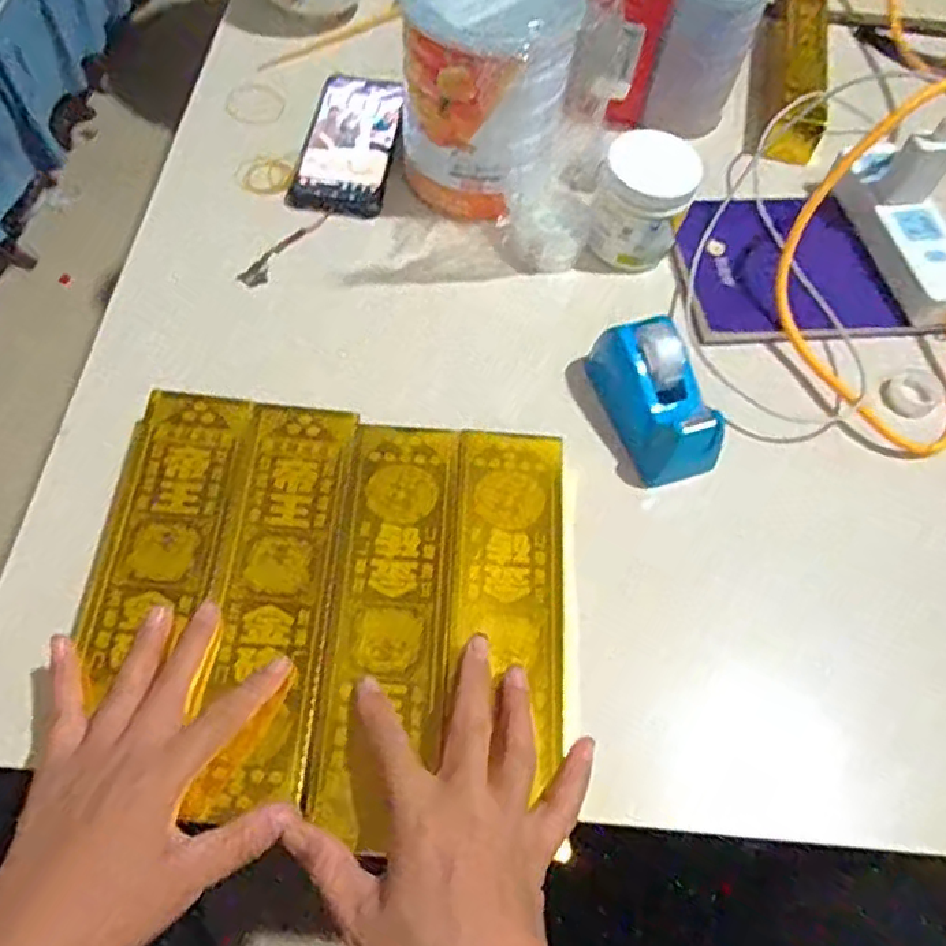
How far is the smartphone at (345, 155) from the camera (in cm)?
67.7
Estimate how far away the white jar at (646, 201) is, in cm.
60.5
